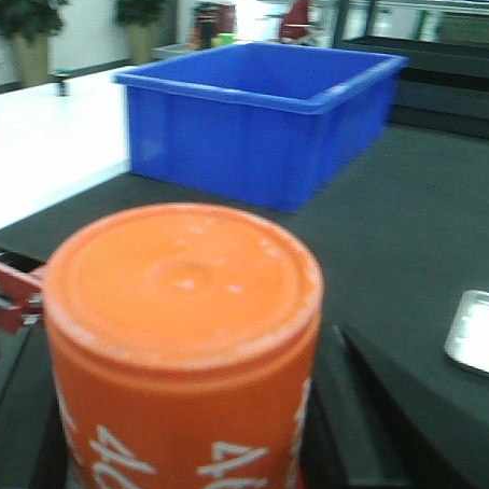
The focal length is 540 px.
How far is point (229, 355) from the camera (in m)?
0.074
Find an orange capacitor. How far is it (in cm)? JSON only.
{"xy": [182, 332], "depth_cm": 7.6}
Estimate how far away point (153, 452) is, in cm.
7.6
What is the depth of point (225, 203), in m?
0.814
